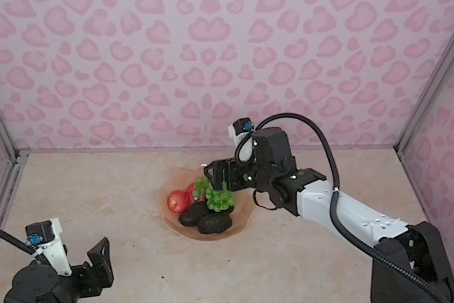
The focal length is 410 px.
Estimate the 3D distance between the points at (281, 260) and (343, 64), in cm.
52.9
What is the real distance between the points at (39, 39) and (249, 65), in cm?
53.0
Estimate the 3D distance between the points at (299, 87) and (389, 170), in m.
0.369
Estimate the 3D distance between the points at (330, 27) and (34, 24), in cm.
70.4
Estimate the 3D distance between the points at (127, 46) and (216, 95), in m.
0.271
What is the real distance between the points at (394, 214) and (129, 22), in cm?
83.8
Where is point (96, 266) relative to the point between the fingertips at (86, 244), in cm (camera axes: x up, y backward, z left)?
-2.3, 8.5, -3.8
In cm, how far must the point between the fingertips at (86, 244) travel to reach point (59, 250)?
10.9
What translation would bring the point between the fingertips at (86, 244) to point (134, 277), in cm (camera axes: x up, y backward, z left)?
-11.3, -24.0, -5.7
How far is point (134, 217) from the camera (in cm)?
108.5
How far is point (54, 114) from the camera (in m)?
1.166
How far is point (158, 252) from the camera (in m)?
1.013
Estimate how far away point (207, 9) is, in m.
0.947
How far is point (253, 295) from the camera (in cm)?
93.9
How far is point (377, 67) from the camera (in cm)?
106.3
